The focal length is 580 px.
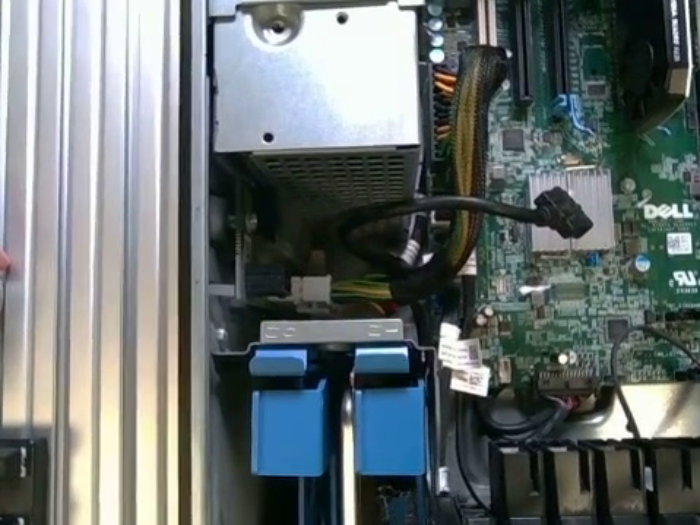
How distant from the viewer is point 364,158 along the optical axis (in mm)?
185

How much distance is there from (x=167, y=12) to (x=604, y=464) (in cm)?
35.7

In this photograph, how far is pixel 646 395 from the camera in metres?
0.312

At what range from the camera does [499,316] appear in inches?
12.16

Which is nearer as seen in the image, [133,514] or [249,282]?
[249,282]

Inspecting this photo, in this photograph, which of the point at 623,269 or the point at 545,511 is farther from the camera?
the point at 623,269

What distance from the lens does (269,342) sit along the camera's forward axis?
0.176 m

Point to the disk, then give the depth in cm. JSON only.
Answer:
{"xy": [390, 432], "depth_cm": 17.2}

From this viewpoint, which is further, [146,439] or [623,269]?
[146,439]

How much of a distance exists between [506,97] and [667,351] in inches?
6.51

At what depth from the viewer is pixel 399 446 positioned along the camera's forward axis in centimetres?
17.1

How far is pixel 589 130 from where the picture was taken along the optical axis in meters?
0.303

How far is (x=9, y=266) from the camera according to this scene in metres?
0.358

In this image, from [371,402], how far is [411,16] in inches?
4.67

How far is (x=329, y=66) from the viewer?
0.179 meters

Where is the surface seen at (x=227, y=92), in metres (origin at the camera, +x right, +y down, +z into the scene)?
(-0.037, -0.052, 0.180)

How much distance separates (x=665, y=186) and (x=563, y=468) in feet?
0.577

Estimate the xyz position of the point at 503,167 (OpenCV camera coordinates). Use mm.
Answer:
(85, -52, 319)
